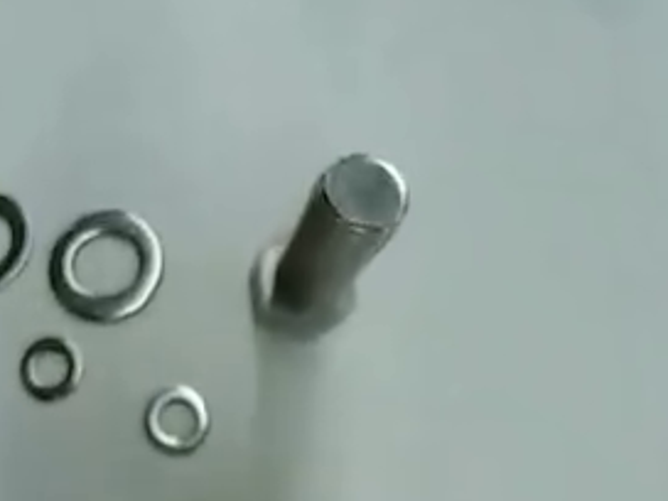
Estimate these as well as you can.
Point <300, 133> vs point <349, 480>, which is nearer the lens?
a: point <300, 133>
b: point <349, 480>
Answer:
b
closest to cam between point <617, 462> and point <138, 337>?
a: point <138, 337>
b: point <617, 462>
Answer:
a
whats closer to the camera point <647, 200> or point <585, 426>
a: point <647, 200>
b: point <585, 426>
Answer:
b
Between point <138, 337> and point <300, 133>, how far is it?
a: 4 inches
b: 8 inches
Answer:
a
